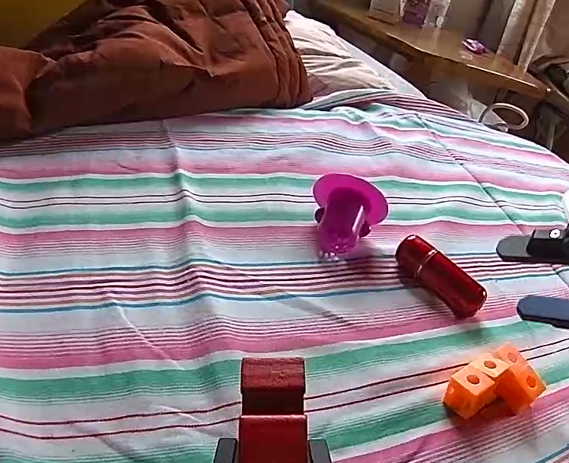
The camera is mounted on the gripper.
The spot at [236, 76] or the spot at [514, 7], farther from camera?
The spot at [514, 7]
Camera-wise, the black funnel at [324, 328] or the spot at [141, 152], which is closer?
Can't see any black funnel
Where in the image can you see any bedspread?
[120, 285]
